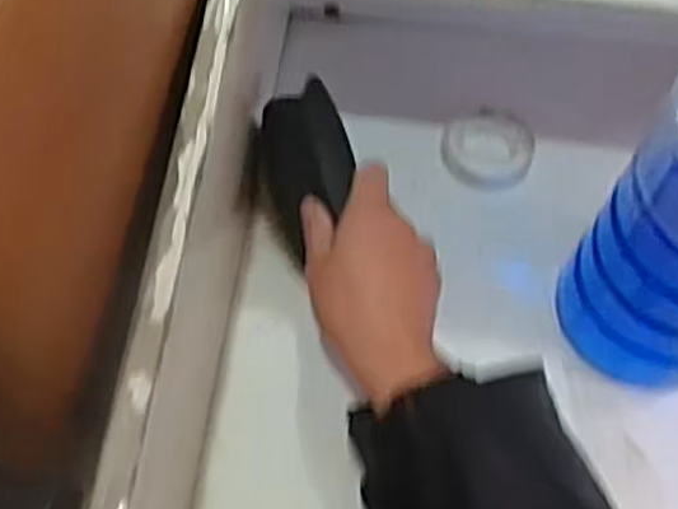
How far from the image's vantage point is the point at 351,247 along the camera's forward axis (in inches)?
18.53

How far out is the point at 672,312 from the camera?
1.500 ft

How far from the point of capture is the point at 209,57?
1.345 feet

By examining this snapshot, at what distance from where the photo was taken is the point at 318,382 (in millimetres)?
541

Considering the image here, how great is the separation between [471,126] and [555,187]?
0.07m

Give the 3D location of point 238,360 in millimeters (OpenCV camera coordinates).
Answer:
(-64, 65, 546)

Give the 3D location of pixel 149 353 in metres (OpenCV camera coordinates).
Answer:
(-0.080, 0.040, 0.361)

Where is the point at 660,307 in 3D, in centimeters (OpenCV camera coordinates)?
(16.2, 2.5, 46.0)

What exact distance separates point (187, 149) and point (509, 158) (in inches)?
11.41

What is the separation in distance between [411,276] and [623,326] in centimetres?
12.3

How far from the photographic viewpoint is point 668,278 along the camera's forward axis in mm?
437

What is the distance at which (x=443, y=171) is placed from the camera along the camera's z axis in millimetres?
608

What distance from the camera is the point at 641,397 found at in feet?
1.78

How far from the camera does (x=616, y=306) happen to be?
490 millimetres

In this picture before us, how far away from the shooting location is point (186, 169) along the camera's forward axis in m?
0.39
